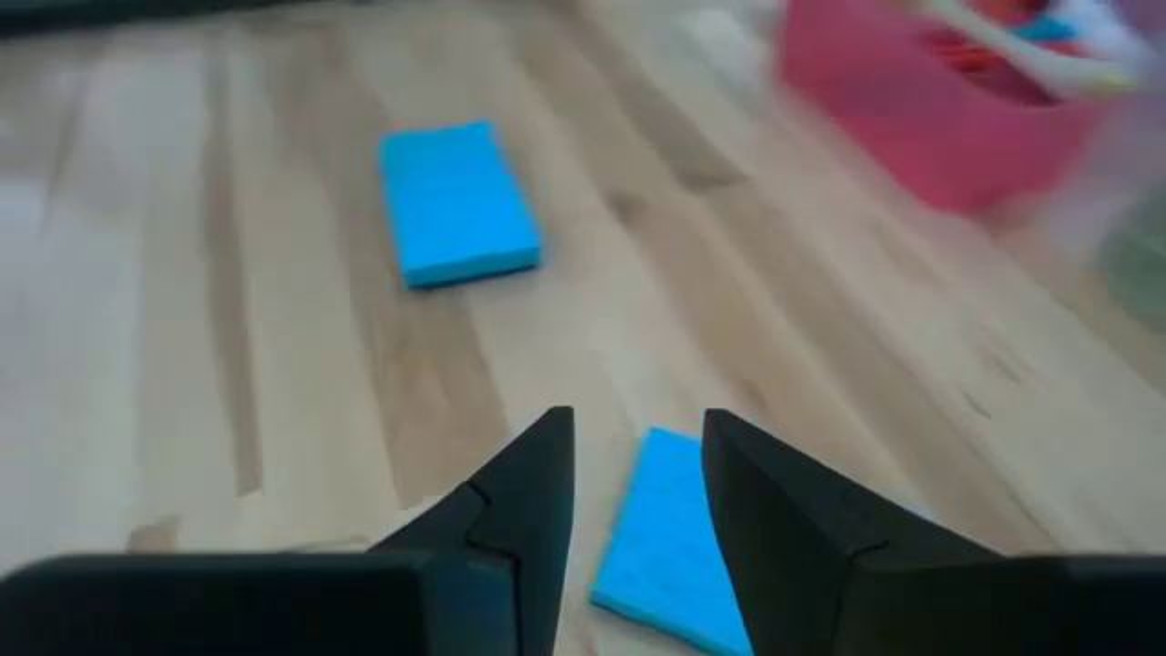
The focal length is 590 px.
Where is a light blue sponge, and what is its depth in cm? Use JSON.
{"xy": [463, 228], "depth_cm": 27.3}
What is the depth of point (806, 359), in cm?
24.9
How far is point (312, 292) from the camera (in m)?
0.268
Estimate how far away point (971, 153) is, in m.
0.279
